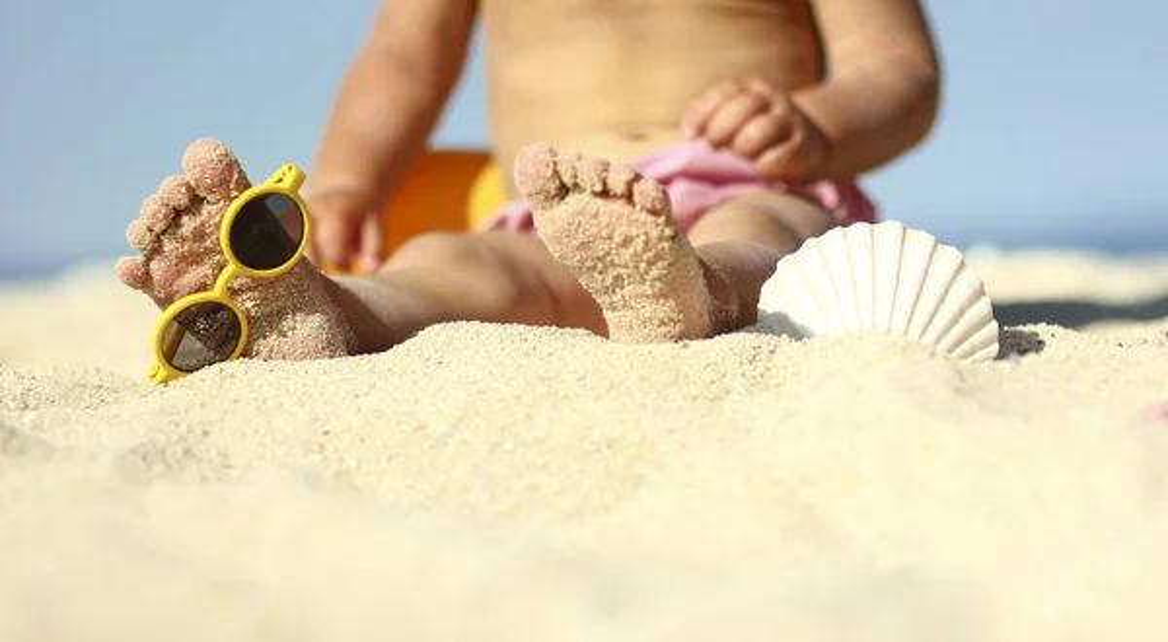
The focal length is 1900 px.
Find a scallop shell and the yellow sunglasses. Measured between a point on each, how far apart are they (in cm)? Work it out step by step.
Scallop shell: at (882, 290), depth ≈ 90.5 cm
Yellow sunglasses: at (248, 253), depth ≈ 91.0 cm
Difference in the image plane ≈ 30.4 cm
Depth difference = 91.0 - 90.5 = 0.5 cm
Distance = √(difference in the image plane² + depth difference²) = √(30.4² + 0.5²) = 30.4 cm
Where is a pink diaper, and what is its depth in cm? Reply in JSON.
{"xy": [713, 187], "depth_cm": 123.4}
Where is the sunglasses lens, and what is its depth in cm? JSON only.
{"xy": [201, 337], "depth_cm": 91.8}
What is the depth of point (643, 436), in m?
0.767
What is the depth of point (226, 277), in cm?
90.6
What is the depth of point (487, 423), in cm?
78.4
